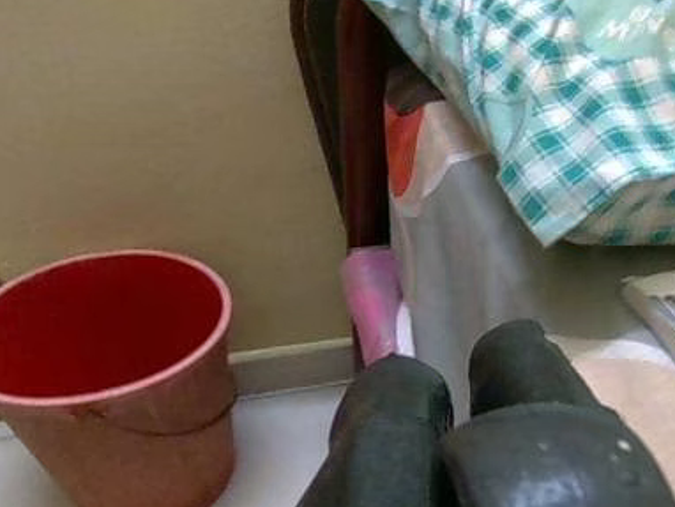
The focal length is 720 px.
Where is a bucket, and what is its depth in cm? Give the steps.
Location: (147, 442)
Edges: (35, 273), (229, 477)
Span in the image = sqrt((229 - 35)**2 + (477 - 273)**2) = 282 px
Actual span ~ 35.1 cm
Depth = focal length * actual span / span in the image = 720 * 35.1 / 282 = 89.6 cm
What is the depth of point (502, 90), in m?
0.434
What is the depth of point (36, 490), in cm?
98.3
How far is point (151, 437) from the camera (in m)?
0.817
